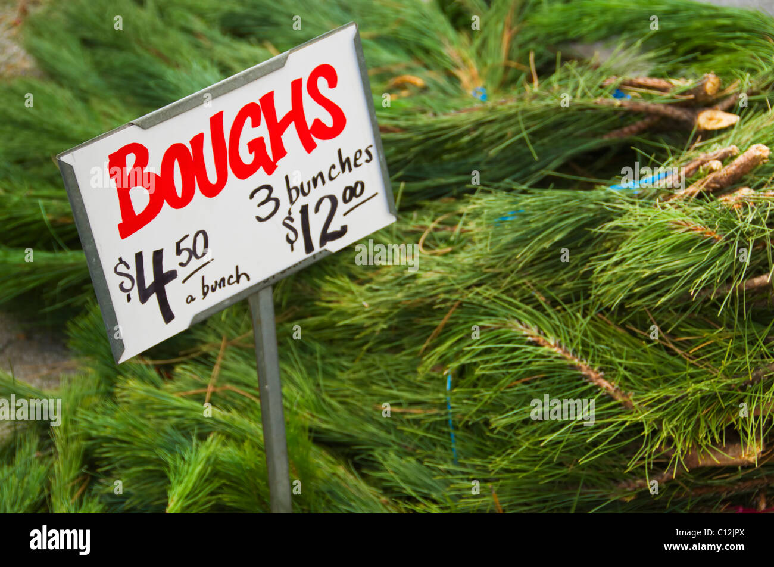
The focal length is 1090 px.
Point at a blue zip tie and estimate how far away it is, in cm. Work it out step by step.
Location: (449, 417)
Opposite edges: (449, 371), (455, 464)
Size in the image = √((455 − 449)² + (464 − 371)²) = 93 px
True size ≈ 9.6 cm
Distance from the camera = focal length × true size ÷ size in the image = 1090 × 9.6 ÷ 93 = 112.5 cm
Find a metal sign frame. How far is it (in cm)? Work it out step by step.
Location: (175, 112)
Opposite edges: (89, 270), (363, 61)
Size in the image = √((363 − 89)² + (270 − 61)²) = 345 px
True size ≈ 28.5 cm
Distance from the camera = focal length × true size ÷ size in the image = 1090 × 28.5 ÷ 345 = 90.0 cm
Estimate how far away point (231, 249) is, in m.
0.94
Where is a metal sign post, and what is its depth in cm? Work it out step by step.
Location: (271, 399)
Opposite edges: (260, 290), (281, 512)
Size in the image = √((281 − 260)² + (512 − 290)²) = 223 px
True size ≈ 20.0 cm
Distance from the camera = focal length × true size ÷ size in the image = 1090 × 20.0 ÷ 223 = 97.8 cm
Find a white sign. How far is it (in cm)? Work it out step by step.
Location: (230, 190)
Opposite edges: (93, 279), (369, 95)
Size in the image = √((369 − 93)² + (279 − 95)²) = 332 px
True size ≈ 28.5 cm
Distance from the camera = focal length × true size ÷ size in the image = 1090 × 28.5 ÷ 332 = 93.6 cm
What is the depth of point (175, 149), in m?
0.91
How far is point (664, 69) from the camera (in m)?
1.32
